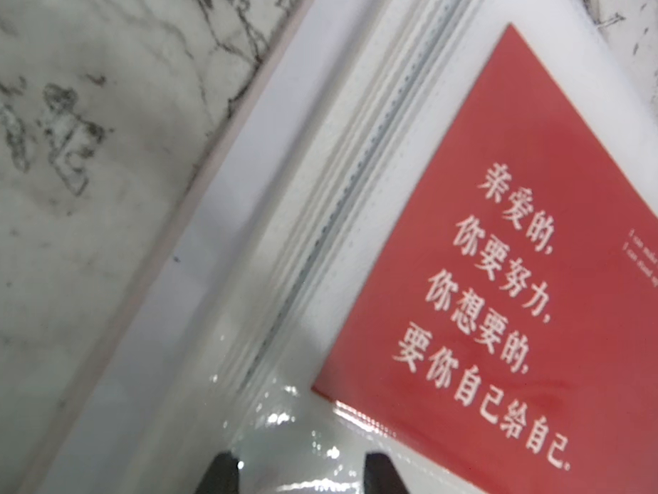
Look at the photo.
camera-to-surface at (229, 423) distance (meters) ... 0.100
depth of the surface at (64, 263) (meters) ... 0.083
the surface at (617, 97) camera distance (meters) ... 0.149
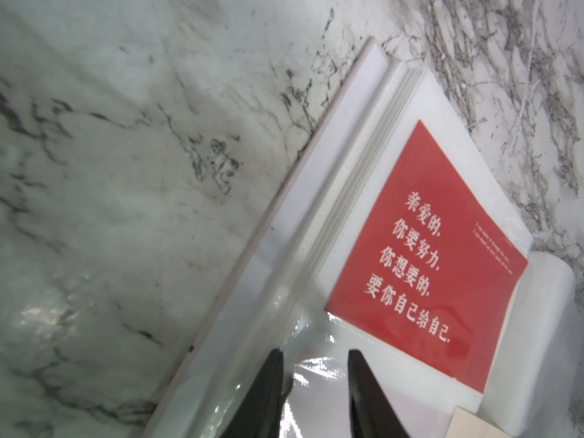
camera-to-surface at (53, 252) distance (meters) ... 0.075
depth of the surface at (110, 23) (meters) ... 0.078
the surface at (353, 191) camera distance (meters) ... 0.110
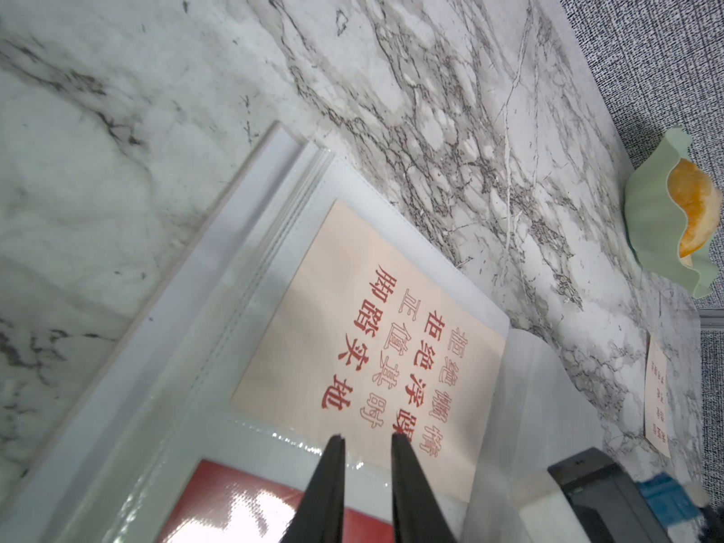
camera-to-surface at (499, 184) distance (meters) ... 0.254
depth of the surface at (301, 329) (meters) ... 0.134
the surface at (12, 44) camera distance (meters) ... 0.098
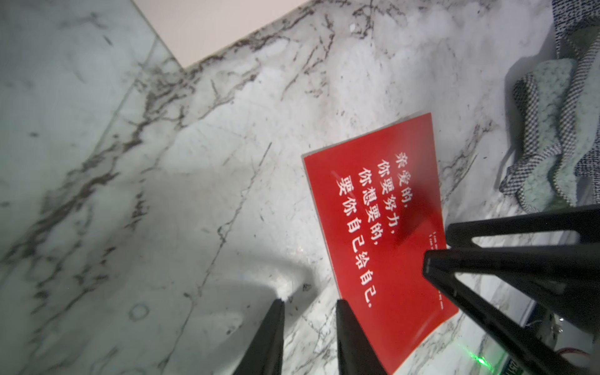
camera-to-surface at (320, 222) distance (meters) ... 0.097
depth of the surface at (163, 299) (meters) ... 0.071
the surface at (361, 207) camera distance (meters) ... 0.107
